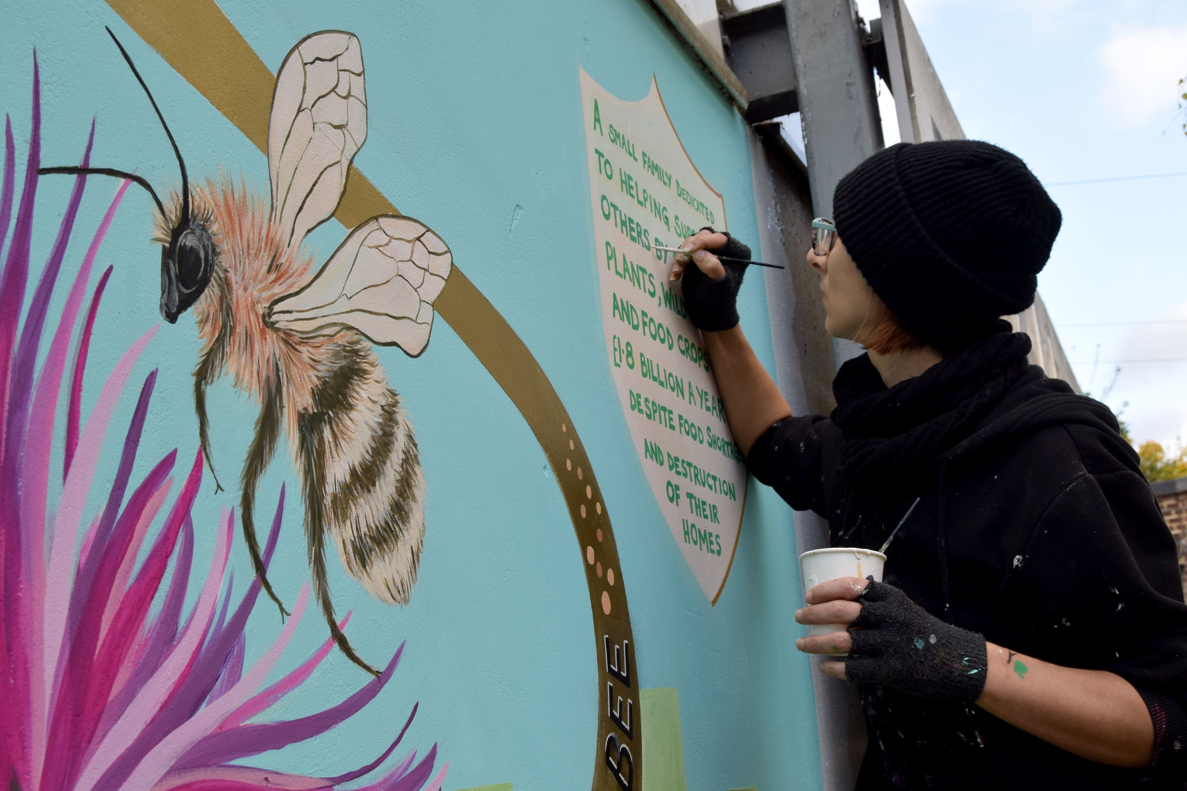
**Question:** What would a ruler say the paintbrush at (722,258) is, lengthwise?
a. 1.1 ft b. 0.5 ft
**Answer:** b

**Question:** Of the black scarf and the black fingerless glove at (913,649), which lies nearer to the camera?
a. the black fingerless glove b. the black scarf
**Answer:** a

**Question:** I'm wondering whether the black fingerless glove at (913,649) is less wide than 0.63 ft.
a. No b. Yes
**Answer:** b

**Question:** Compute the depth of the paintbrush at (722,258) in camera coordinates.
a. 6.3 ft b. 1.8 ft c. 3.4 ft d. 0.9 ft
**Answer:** a

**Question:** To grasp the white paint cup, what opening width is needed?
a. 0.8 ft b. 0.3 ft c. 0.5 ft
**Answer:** b

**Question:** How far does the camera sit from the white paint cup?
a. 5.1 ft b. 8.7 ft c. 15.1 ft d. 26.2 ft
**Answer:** a

